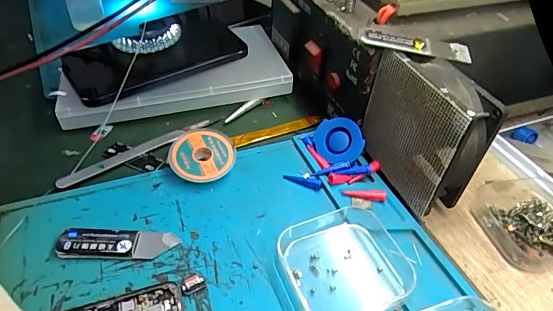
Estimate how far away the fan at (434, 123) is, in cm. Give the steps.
Endpoints: (473, 81), (403, 202)
Physical size ≈ 8.9 cm
Size in pixels = √((473 - 403)² + (202 - 81)²) = 140 px
Focal length ≈ 410 px
Distance = focal length · physical size / size in pixels = 410 · 8.9 / 140 = 26.1 cm
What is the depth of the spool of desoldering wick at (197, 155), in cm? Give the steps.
Endpoints: (167, 155), (236, 155)
Physical size ≈ 4.8 cm
Size in pixels = 236 - 167 = 69 px
Distance = focal length · physical size / size in pixels = 410 · 4.8 / 69 = 28.5 cm
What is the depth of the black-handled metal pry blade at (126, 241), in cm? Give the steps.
Endpoints: (55, 242), (179, 244)
Physical size ≈ 7.2 cm
Size in pixels = √((179 - 55)² + (244 - 242)²) = 124 px
Distance = focal length · physical size / size in pixels = 410 · 7.2 / 124 = 23.8 cm
